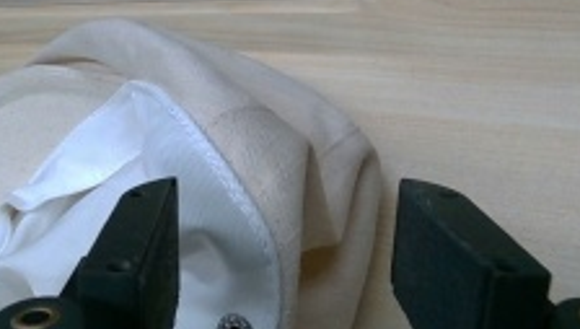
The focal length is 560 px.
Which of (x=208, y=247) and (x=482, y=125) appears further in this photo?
(x=482, y=125)

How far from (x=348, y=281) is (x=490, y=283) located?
0.10 metres

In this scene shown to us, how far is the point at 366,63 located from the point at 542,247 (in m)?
0.10

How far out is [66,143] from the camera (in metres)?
0.24

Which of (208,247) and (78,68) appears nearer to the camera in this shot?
(208,247)

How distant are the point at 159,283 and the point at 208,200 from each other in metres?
0.05

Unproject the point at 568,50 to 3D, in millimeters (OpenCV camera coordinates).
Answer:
(95, -39, 203)

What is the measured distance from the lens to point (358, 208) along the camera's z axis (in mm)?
182

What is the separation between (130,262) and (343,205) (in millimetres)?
102

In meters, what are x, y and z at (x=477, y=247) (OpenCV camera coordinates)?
(0.025, 0.011, 0.079)

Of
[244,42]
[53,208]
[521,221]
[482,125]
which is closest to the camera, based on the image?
[521,221]

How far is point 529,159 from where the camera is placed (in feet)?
0.62

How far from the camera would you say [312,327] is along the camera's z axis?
0.539 feet

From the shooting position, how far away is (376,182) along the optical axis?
19.7 cm

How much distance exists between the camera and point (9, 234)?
9.39 inches

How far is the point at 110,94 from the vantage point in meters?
0.23

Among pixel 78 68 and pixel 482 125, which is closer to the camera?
pixel 482 125

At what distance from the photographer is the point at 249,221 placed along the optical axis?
0.397 ft

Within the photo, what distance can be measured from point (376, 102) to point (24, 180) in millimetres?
167

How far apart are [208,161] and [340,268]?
6.4 centimetres

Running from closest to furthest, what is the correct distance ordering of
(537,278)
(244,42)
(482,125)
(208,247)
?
(537,278) < (208,247) < (482,125) < (244,42)

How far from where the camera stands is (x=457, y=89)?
21.2 centimetres

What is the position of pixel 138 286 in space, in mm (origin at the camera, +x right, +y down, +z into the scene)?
(-19, 16, 70)
